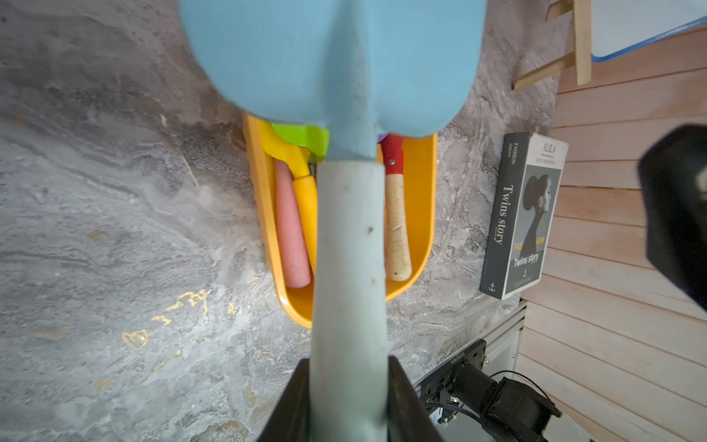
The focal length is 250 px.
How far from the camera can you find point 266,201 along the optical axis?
0.146 meters

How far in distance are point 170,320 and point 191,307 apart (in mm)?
16

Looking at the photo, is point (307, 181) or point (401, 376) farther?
point (307, 181)

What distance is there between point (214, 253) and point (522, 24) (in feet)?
1.699

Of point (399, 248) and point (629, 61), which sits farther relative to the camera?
point (629, 61)

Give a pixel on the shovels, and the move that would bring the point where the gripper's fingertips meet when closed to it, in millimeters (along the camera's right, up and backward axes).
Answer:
(292,229), offset (-42, 48, -98)

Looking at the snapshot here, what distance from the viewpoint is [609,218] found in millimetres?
503

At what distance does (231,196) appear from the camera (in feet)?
0.642

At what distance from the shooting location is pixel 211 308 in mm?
202

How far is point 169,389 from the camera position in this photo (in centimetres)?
19.7

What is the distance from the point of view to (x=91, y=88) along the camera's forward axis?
14.2 centimetres

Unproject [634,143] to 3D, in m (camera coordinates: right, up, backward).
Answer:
(0.539, 0.145, -0.463)

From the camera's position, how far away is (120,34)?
0.145 metres

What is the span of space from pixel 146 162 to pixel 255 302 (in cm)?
13.0

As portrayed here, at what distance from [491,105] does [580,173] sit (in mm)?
324

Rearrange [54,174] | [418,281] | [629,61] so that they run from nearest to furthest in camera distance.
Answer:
[54,174] < [418,281] < [629,61]

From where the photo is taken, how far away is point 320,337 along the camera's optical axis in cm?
6.5

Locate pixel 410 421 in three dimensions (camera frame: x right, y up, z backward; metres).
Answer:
(0.016, -0.046, -0.062)
